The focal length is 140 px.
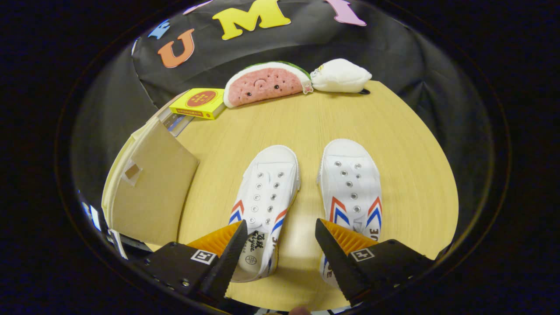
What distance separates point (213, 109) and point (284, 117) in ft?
0.864

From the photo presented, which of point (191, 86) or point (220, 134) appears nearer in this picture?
point (220, 134)

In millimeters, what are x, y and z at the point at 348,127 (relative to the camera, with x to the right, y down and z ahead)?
(141, -83, 278)

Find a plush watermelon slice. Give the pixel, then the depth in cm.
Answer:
(264, 84), 36.4 cm

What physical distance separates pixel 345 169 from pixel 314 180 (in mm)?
60

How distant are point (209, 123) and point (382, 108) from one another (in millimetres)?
556

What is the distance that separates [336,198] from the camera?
15.2 centimetres

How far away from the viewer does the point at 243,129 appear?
355mm

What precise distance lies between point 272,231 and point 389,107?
45.7 centimetres

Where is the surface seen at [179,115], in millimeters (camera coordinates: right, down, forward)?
(-473, -232, 475)

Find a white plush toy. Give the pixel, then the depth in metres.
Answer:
(340,76), 0.304 metres

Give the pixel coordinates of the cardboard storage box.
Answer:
(151, 193)

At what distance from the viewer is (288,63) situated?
35.2 cm

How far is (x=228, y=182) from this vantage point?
0.250 meters

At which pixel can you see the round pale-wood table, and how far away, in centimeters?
(306, 122), 31.8 centimeters

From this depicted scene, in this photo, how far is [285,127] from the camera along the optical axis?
32.4cm

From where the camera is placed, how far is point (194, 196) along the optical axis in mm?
246

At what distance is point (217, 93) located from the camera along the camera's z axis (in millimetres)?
469

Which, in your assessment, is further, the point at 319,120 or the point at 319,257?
the point at 319,120

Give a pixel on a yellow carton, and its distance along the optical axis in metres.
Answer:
(197, 103), 0.429 metres

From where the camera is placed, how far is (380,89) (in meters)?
0.387
